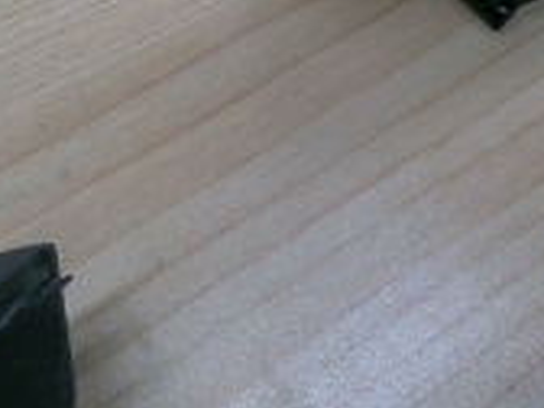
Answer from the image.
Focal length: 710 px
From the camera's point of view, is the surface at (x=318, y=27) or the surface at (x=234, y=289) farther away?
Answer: The surface at (x=318, y=27).
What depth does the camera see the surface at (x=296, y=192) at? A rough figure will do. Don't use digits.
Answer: Eleven centimetres.
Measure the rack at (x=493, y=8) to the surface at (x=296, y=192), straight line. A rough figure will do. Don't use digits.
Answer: Five centimetres.
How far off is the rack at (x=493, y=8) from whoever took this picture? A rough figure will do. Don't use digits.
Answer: Twelve centimetres.
